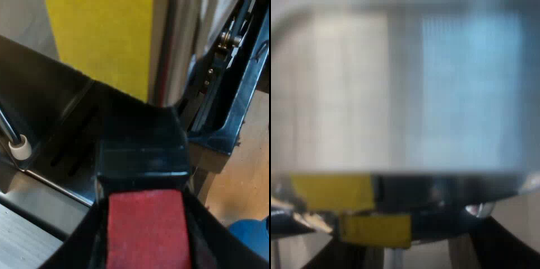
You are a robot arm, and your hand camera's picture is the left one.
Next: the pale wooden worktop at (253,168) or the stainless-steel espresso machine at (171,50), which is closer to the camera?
stainless-steel espresso machine
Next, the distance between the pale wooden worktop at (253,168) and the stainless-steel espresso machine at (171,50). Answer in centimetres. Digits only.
28.2
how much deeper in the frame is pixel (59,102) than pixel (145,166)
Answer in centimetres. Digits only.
17.8
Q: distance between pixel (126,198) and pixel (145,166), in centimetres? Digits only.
1.0
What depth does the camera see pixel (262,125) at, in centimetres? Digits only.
35.4
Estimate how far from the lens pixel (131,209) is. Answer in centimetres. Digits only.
8.9
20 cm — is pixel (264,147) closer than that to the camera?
nope
